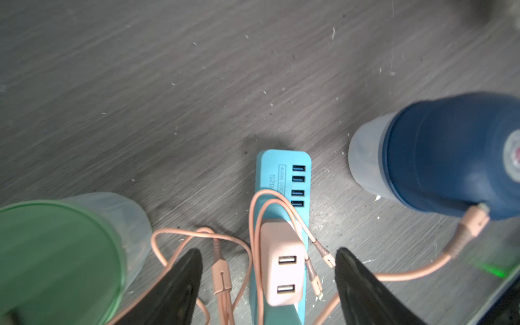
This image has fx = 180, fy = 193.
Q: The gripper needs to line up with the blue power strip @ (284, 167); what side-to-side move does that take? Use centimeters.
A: right 1.8 cm
